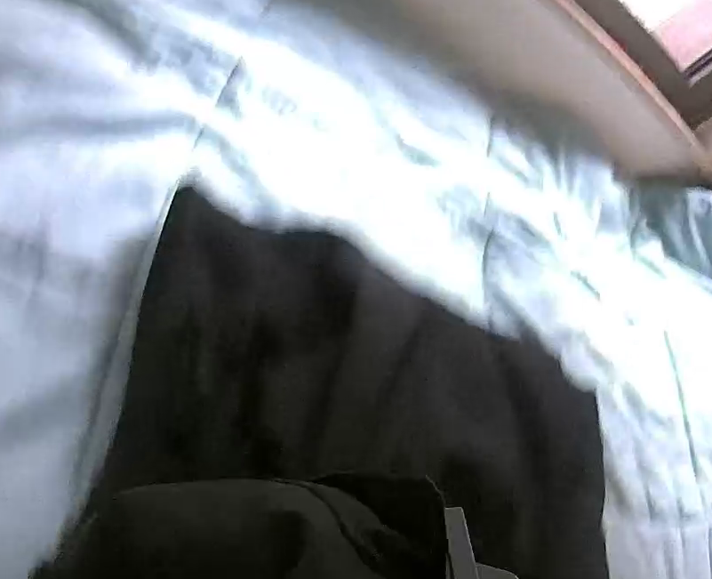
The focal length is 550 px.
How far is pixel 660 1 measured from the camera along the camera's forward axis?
34.61 inches

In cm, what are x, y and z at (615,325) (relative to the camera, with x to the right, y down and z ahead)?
(38.9, 4.5, 75.9)

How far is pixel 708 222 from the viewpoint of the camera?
0.907 m

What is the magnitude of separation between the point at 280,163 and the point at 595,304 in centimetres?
50.6

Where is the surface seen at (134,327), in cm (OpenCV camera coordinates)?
(-14.9, 2.2, 34.7)

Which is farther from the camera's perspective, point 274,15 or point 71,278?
point 274,15

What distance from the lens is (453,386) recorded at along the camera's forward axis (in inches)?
14.71

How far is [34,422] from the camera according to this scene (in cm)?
27.3

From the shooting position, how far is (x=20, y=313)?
30.5 centimetres

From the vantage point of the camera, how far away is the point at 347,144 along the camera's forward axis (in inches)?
23.90

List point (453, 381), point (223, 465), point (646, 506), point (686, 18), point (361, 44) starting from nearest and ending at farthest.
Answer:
1. point (223, 465)
2. point (453, 381)
3. point (646, 506)
4. point (361, 44)
5. point (686, 18)

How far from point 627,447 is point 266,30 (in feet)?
2.309

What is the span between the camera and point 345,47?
70.8 centimetres

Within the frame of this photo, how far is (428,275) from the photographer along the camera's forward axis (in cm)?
58.1

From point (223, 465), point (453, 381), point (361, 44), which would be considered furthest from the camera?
point (361, 44)

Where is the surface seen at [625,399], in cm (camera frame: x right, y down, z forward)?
(36.9, 14.3, 67.7)

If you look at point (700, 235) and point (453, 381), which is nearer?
point (453, 381)

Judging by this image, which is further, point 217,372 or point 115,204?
point 115,204

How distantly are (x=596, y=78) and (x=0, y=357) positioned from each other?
95.8 cm

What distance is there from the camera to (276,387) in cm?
31.6

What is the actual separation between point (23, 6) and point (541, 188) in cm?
75.0

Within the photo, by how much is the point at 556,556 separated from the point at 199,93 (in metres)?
0.536

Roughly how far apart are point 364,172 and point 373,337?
29.2cm
